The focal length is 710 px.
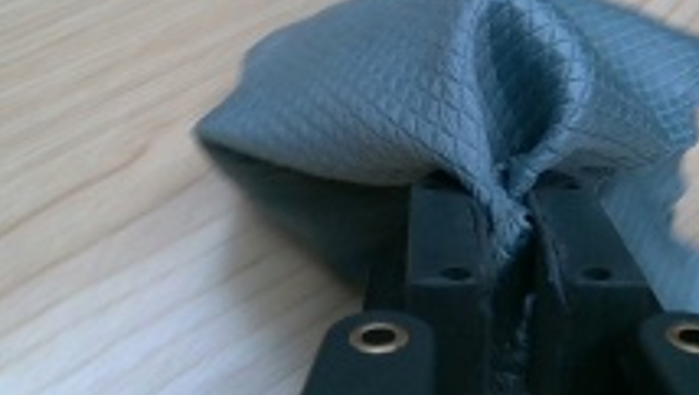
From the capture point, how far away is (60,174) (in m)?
0.175

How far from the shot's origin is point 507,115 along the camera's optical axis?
97mm

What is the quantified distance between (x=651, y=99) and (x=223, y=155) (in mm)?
104

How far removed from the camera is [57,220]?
0.549ft

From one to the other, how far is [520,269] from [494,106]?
0.074ft

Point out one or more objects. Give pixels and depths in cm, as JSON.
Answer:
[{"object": "grey cloth", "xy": [468, 89], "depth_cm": 9.1}]

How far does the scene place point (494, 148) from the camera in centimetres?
9.7

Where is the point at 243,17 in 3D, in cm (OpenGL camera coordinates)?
(-3.0, 5.3, -21.2)

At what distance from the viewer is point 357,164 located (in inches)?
4.38

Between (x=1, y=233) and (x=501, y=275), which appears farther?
(x=1, y=233)

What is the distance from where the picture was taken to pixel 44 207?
169 millimetres

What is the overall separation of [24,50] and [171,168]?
0.191ft

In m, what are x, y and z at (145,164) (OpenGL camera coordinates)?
(-0.049, 0.008, -0.178)

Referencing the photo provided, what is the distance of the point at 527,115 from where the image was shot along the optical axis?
0.318 feet

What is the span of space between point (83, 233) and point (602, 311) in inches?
4.96

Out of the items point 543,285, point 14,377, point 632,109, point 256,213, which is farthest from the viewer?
point 256,213

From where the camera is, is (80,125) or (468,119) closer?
(468,119)

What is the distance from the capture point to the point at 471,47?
3.64 inches
